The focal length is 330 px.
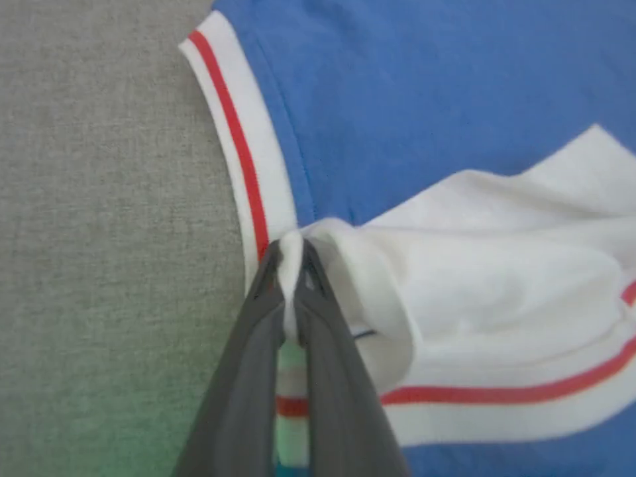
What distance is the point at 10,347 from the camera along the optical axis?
0.077 m

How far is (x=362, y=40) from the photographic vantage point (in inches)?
4.76

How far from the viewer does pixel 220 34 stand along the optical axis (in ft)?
0.358

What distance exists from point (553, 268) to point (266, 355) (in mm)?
91

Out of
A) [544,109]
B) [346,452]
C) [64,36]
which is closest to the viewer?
[346,452]

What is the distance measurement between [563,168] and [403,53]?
0.070 metres

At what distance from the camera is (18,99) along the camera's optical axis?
0.310 feet

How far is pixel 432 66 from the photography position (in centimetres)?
12.5

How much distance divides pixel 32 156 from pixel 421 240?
12.4 cm

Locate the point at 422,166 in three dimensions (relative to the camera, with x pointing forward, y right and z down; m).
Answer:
(0.115, 0.035, -0.025)

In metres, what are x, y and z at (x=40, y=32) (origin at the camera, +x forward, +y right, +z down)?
(0.103, -0.103, -0.077)

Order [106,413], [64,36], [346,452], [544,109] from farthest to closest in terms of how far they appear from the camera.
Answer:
[544,109] → [64,36] → [106,413] → [346,452]

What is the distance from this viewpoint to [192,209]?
0.094 metres

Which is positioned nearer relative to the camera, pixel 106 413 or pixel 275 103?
pixel 106 413

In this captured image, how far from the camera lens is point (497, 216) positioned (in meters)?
0.114

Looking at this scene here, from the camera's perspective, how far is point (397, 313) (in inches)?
3.51

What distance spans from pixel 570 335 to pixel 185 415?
4.52 inches

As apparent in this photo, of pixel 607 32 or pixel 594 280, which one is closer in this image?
pixel 594 280

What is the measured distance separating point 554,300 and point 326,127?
8.9 centimetres

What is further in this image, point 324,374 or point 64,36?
point 64,36

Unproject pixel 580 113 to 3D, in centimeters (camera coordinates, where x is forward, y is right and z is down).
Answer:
(13.3, 10.2, -4.9)

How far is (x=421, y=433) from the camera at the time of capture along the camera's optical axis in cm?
9.6

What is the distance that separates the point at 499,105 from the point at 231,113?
0.100m
